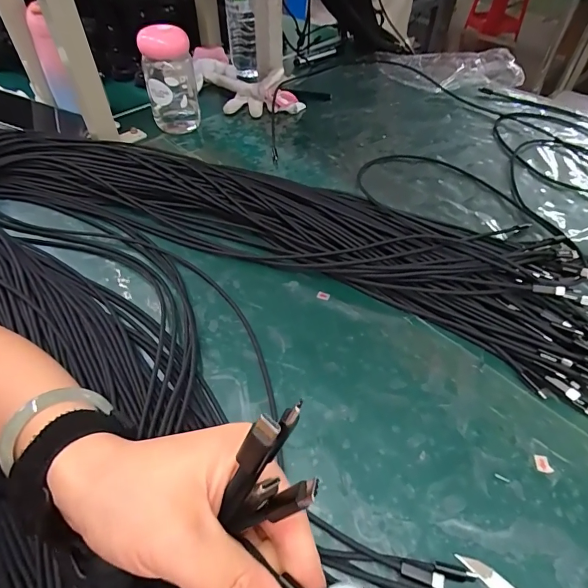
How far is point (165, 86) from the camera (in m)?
0.547
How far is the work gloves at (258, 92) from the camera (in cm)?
69.3
